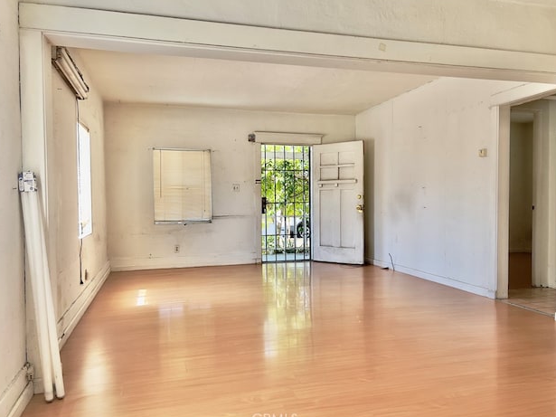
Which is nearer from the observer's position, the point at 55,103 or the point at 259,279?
the point at 55,103

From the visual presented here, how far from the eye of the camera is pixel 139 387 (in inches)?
86.9

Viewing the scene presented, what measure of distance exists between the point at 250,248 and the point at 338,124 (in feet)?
8.98

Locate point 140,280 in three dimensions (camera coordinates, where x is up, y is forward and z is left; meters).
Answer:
(-1.00, 5.15, 1.91)

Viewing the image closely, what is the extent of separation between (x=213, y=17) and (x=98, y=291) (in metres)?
3.60

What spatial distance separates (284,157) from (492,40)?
14.3ft

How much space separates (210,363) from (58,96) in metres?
2.39

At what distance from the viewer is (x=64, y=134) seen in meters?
3.17

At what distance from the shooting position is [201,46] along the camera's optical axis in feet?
7.53

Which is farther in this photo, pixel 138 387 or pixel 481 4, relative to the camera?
pixel 481 4

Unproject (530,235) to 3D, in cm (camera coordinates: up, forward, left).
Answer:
(-57, 781, -533)

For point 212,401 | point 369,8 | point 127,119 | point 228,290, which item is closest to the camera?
point 212,401

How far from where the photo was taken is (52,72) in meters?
2.86

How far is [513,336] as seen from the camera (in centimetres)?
297

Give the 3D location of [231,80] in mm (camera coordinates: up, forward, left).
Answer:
(1582, 4574, 568)

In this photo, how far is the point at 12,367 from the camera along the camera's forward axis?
191cm

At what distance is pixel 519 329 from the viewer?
313cm

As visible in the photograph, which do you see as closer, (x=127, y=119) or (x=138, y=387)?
(x=138, y=387)

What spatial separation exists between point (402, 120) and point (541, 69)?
8.45ft

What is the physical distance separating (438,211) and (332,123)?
8.82ft

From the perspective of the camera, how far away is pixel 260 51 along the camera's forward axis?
2.38 m

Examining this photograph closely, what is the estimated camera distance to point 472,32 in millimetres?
2759

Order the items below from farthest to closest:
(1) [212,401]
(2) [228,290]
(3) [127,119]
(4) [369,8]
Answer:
(3) [127,119] > (2) [228,290] > (4) [369,8] > (1) [212,401]
